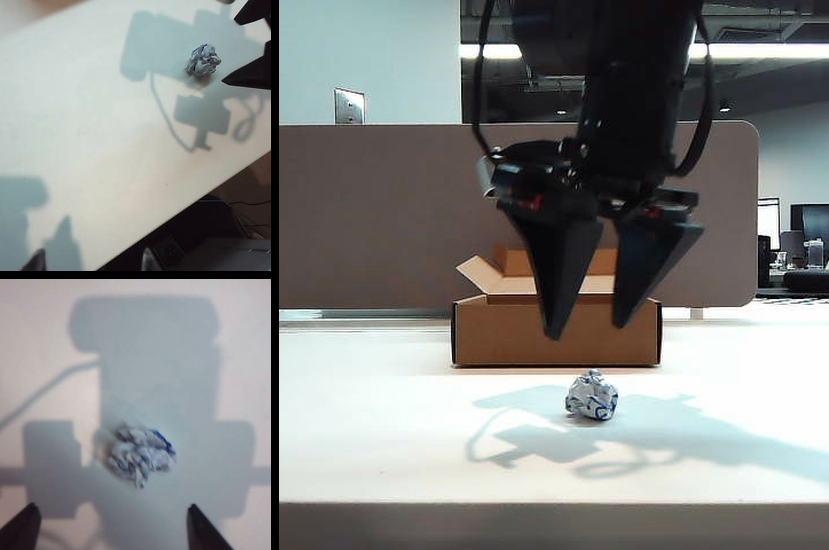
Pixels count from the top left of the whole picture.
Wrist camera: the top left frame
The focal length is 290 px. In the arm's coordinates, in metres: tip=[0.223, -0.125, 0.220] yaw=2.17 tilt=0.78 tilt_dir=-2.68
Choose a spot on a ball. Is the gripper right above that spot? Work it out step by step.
Ball: pixel (204, 59)
Where the gripper would land: (84, 234)
Error right in the picture ≈ 0.120 m
Error up in the picture ≈ 0.189 m
Picture right, in the arm's axes = (cos(yaw), sin(yaw)) = (cos(2.17), sin(2.17)) = (-0.564, 0.826)
Picture up, in the arm's axes = (-sin(yaw), cos(yaw)) = (-0.826, -0.564)
Move = error right × picture right + error up × picture up = 0.120 × (-0.564, 0.826) + 0.189 × (-0.826, -0.564) = (-0.224, -0.007) m
New position = tip + move = (0.223, -0.125) + (-0.224, -0.007) = (-0.001, -0.132) m
Distance to move = √((-0.224)² + (-0.007)²) = 0.224 m
Lined up (within 0.02 m)? 0.224 ≥ 0.02, so no
